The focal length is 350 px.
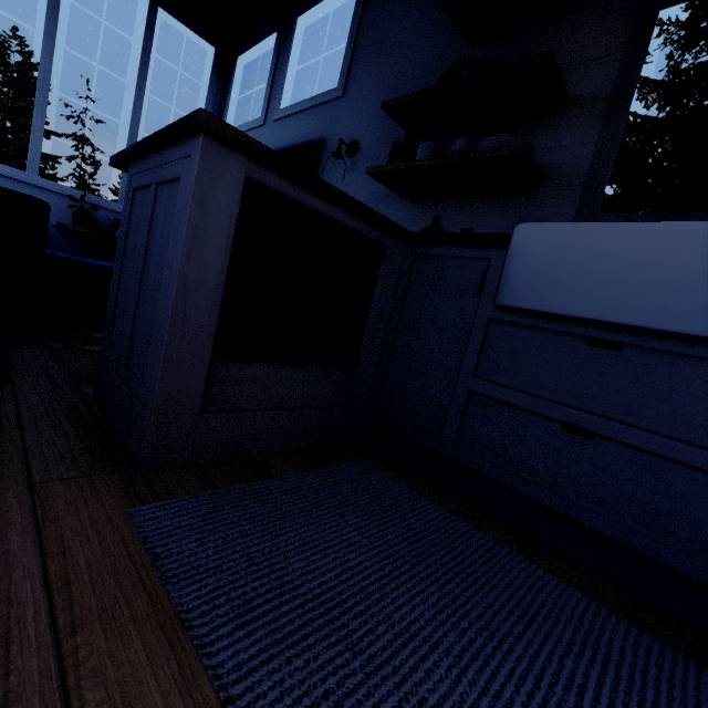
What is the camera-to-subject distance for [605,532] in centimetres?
109

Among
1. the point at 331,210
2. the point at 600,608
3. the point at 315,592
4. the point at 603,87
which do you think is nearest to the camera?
the point at 315,592

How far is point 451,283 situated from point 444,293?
0.05 metres

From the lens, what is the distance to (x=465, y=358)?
144 centimetres

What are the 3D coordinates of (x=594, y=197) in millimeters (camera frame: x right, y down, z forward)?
(1225, -797, 1802)

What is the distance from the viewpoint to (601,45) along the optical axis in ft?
6.07

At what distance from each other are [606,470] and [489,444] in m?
0.37

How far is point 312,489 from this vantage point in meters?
1.21

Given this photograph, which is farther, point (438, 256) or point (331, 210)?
point (438, 256)

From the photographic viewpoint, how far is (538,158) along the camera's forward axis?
2.02 m

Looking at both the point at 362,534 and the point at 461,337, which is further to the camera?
the point at 461,337

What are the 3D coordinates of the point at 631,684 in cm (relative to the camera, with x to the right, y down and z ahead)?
(58, 69, 74)

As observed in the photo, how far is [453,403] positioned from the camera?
4.80 feet

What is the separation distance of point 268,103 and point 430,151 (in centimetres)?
289

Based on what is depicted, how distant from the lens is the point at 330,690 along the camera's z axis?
589mm

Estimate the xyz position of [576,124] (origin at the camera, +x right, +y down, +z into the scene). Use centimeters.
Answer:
(120, -123, 190)

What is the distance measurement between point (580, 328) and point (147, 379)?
4.62ft

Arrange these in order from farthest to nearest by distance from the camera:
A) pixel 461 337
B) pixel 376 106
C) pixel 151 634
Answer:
pixel 376 106 > pixel 461 337 > pixel 151 634

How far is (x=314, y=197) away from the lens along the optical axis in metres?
1.27

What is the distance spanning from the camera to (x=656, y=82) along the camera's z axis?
25.2 feet

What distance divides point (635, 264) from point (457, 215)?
146 centimetres

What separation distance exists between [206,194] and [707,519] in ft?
5.39

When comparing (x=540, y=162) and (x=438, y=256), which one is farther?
(x=540, y=162)
